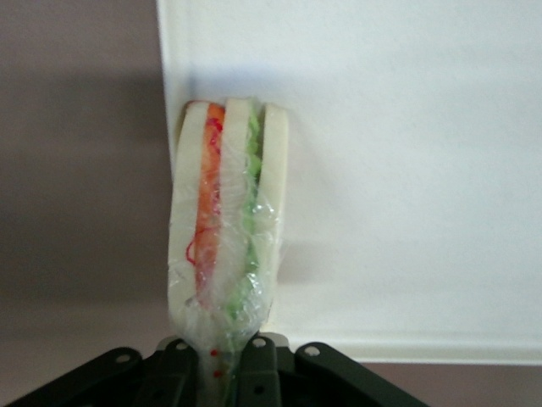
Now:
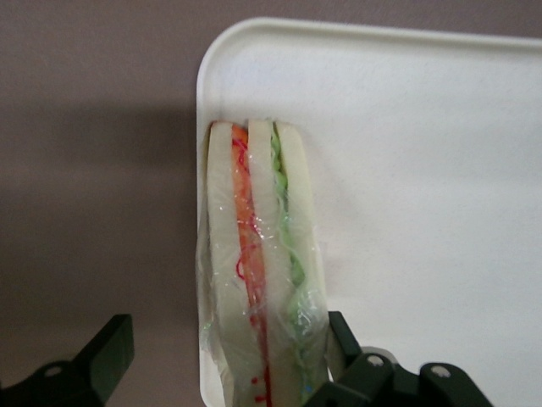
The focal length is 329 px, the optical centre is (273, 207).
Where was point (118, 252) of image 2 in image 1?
[83, 174]
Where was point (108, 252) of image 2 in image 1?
[72, 175]
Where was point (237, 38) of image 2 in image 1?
out of view
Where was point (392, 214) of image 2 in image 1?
[391, 117]
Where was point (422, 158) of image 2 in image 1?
[427, 45]
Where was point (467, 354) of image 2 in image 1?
[471, 279]
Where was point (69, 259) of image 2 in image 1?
[28, 184]
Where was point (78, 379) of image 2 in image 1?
on the gripper
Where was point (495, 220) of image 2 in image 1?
[511, 122]
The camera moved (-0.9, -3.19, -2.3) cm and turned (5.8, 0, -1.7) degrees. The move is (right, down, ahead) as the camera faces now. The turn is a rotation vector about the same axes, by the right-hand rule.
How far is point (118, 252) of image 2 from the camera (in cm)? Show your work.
In image 1: (83, 174)
Lens distortion: small
Corrected for the turn = (83, 174) rotated by (-5.8, 0, 1.7) degrees = (85, 202)
Parallax in y = 202 - 252 = -50 px
Pixels from centre = 202 - 207 = -5 px
Depth = (focal length * move down - pixels from centre * move ahead) / parallax = (329 * (-3.19) - (-5) * (-2.3)) / (-50) = (-1049.51 - 11.5) / (-50) = -1061.01 / (-50) = 21.2 cm
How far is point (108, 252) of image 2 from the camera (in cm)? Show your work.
In image 1: (72, 175)
Lens distortion: small
Corrected for the turn = (72, 175) rotated by (-5.8, 0, 1.7) degrees = (74, 202)
Parallax in y = 202 - 252 = -50 px
Pixels from centre = 202 - 207 = -5 px
Depth = (focal length * move down - pixels from centre * move ahead) / parallax = (329 * (-3.19) - (-5) * (-2.3)) / (-50) = (-1049.51 - 11.5) / (-50) = -1061.01 / (-50) = 21.2 cm
